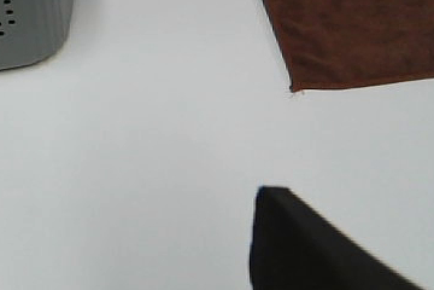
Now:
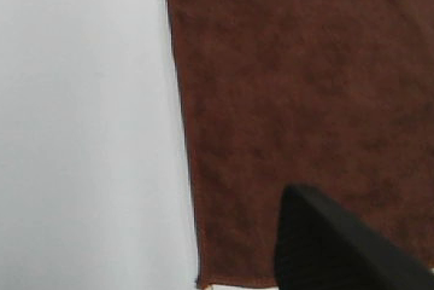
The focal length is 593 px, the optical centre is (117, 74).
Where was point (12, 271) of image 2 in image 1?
[158, 92]
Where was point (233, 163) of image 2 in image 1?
[306, 23]
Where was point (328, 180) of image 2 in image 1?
[383, 25]
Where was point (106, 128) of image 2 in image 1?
[208, 14]
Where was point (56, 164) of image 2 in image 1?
[176, 36]
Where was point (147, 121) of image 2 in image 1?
[237, 7]
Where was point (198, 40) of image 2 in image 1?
out of view
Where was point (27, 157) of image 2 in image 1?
[156, 34]
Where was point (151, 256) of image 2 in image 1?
[254, 78]
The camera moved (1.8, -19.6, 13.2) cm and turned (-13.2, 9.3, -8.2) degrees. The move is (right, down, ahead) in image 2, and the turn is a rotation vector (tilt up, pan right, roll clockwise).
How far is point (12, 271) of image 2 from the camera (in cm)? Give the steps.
In image 1: (158, 92)
Lens distortion: small
With the camera's turn undone = (158, 92) rotated by (13.2, -9.3, 8.2) degrees = (68, -47)
Disparity in y = -47 - 271 = -318 px
Pixels from centre = -47 - 74 = -121 px
Depth = (focal length * move down - pixels from centre * move ahead) / disparity = (593 * (-19.6) - (-121) * 13.2) / (-318) = (-11622.8 - (-1597.2)) / (-318) = -10025.6 / (-318) = 31.5 cm
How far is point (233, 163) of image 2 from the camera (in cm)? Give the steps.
In image 1: (306, 23)
Lens distortion: small
With the camera's turn undone = (306, 23) rotated by (13.2, -9.3, 8.2) degrees = (225, -94)
Disparity in y = -94 - 163 = -257 px
Pixels from centre = -94 - 74 = -168 px
Depth = (focal length * move down - pixels from centre * move ahead) / disparity = (593 * (-19.6) - (-168) * 13.2) / (-257) = (-11622.8 - (-2217.6)) / (-257) = -9405.2 / (-257) = 36.6 cm
